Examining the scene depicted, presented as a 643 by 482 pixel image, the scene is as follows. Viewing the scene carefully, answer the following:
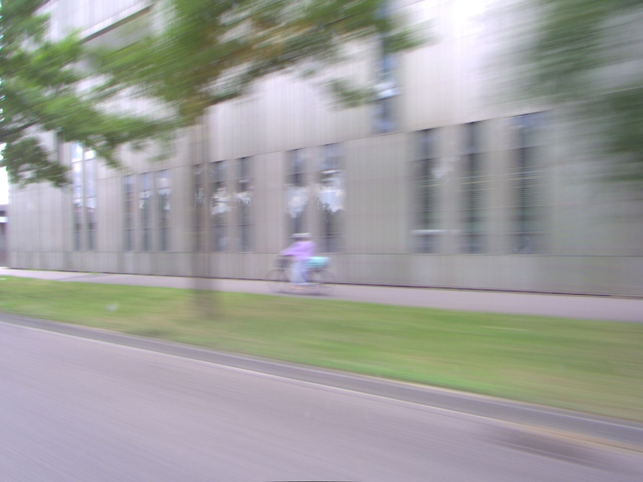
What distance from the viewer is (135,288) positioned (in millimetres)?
12947

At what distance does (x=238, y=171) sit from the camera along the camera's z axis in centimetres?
1599

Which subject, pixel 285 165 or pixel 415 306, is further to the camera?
pixel 285 165

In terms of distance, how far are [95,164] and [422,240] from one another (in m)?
17.9

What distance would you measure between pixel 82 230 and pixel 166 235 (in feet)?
22.6

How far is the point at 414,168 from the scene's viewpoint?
485 inches

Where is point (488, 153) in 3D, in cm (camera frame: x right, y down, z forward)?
(468, -236, 1128)

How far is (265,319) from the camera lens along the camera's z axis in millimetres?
7655

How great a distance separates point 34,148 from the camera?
15.3 meters

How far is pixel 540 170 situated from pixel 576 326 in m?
5.23

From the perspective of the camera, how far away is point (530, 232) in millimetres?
10964

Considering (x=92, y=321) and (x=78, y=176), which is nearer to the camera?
(x=92, y=321)

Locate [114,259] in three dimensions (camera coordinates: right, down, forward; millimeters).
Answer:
(-10806, 917, 20232)

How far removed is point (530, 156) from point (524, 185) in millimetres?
761

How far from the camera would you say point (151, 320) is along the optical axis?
7.25 m

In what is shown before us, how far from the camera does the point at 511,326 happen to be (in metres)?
7.20

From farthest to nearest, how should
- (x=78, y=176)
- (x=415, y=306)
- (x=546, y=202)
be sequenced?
(x=78, y=176) → (x=546, y=202) → (x=415, y=306)

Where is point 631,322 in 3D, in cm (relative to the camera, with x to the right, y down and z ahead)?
(542, 138, 704)

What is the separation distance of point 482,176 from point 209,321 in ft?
28.3

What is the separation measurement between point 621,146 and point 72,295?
1325 cm

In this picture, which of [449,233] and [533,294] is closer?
[533,294]

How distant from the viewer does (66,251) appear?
885 inches

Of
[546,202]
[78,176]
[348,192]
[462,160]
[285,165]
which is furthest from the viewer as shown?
[78,176]
